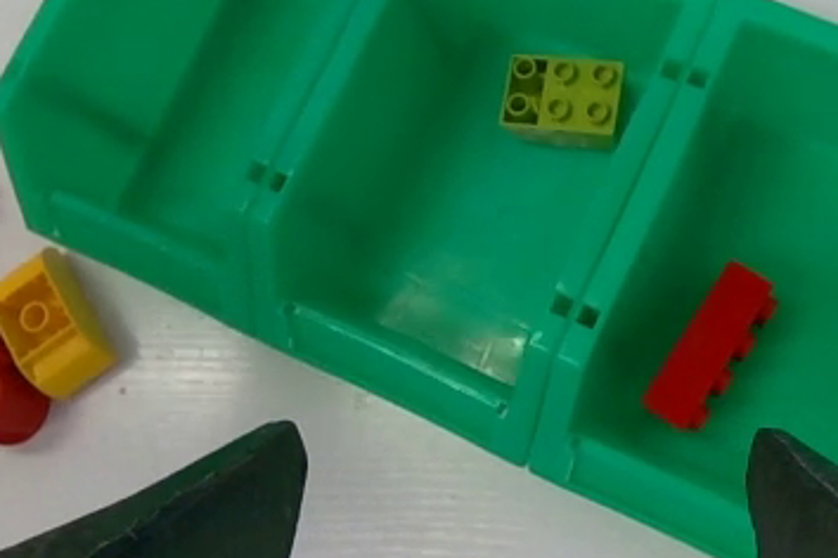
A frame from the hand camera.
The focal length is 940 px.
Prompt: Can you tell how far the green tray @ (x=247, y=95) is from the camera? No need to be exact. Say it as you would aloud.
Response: Sixteen inches.

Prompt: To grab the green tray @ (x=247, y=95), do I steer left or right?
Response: Left.

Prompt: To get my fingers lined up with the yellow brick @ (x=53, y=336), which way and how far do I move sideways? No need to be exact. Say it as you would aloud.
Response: Left: eight inches.

